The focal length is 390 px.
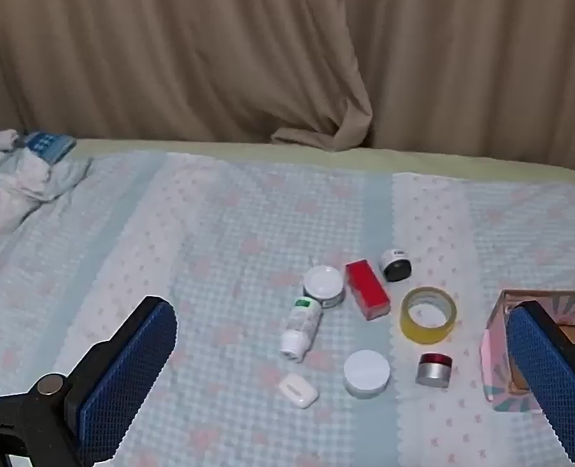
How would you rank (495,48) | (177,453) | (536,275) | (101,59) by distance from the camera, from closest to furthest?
(177,453) < (536,275) < (495,48) < (101,59)

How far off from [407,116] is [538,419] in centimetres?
79.2

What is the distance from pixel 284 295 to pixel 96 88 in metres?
0.901

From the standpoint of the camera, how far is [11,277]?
743mm

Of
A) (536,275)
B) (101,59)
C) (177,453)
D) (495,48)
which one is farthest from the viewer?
(101,59)

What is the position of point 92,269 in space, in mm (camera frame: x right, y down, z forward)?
(-415, 84, 760)

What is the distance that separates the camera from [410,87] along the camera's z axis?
2.973 ft

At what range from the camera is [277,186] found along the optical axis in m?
0.915

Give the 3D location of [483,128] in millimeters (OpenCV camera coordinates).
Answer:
(530, -281, 948)

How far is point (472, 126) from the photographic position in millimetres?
940

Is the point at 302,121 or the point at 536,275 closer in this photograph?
the point at 536,275

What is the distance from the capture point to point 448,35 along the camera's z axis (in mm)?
805

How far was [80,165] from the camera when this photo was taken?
38.81 inches

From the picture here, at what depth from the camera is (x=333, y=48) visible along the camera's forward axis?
817 millimetres

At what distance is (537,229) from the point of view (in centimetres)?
74.4

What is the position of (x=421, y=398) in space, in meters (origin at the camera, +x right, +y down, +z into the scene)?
(0.194, 0.258, 0.539)

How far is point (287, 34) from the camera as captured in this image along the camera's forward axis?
0.836 m

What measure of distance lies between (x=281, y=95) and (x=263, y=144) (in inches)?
5.98

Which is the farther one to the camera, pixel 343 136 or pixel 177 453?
pixel 343 136

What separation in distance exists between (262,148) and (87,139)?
0.629 meters

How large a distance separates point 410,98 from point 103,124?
37.58 inches

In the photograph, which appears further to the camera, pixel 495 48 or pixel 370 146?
pixel 370 146

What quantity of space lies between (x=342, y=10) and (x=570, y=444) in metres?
0.867
